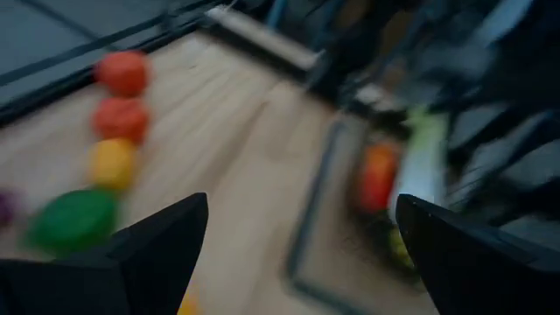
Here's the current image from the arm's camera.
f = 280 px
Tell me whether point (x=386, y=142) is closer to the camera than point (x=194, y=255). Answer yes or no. no
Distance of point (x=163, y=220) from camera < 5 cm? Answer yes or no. no
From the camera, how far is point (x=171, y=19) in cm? approx. 64.0 cm
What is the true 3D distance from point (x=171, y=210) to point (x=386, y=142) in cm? approx. 66.1 cm
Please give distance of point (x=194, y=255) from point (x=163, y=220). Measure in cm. approx. 2.0 cm
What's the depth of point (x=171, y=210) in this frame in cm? approx. 8.9 cm
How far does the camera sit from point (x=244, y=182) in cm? approx. 45.5 cm
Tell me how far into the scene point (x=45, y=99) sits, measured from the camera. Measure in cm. approx. 41.1 cm
